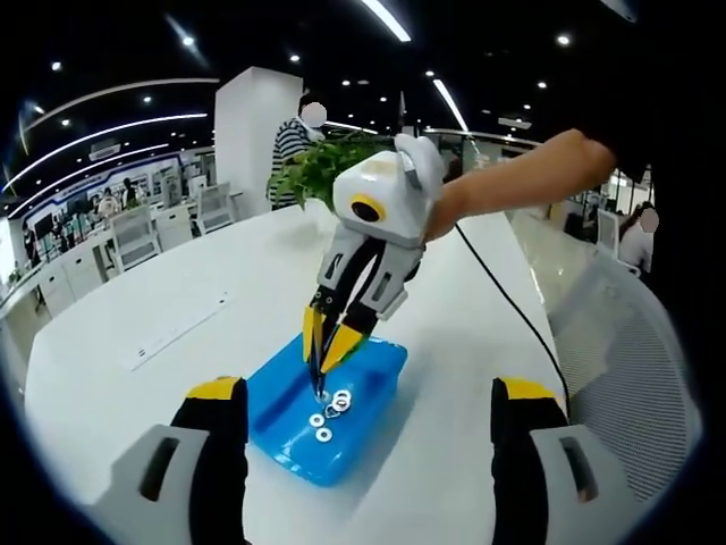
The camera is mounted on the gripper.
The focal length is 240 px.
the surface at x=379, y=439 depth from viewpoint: 19.5 centimeters
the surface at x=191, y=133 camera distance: 339.3 centimeters
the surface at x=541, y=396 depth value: 7.1 centimeters
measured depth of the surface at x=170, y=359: 25.8 centimeters
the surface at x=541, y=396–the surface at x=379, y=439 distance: 17.8 centimeters
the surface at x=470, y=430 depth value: 19.5 centimeters
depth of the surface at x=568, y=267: 241.9 centimeters
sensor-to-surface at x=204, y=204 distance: 212.0 centimeters
